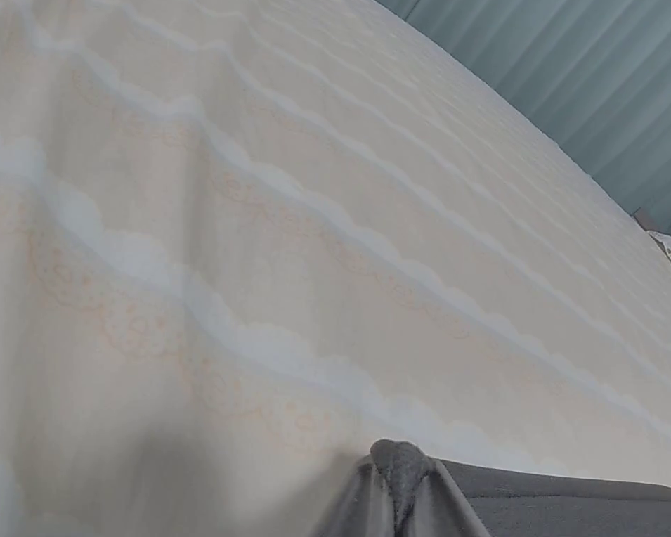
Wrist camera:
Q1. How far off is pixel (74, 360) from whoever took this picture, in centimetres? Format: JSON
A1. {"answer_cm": 8.4}

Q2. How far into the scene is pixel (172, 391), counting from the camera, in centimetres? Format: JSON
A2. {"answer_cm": 9.2}

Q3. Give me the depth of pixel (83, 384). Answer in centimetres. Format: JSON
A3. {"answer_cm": 8.2}

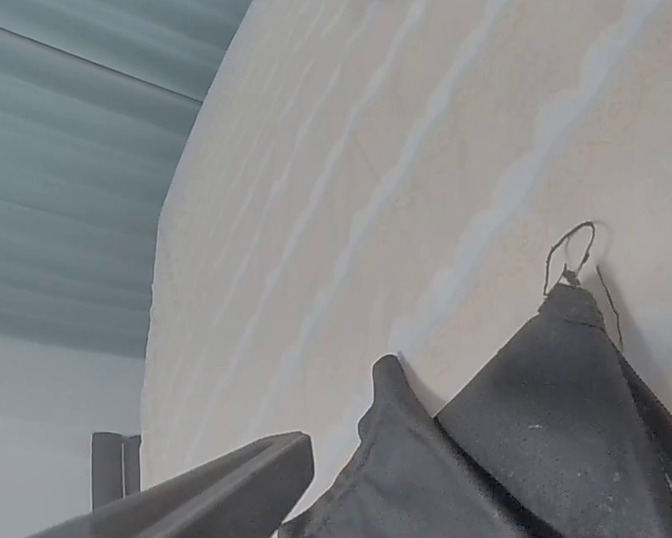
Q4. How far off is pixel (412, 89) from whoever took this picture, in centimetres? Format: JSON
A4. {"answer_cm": 23.1}

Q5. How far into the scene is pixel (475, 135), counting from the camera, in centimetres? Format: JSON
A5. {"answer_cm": 17.6}

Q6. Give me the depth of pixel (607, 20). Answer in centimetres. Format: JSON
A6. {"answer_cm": 12.0}

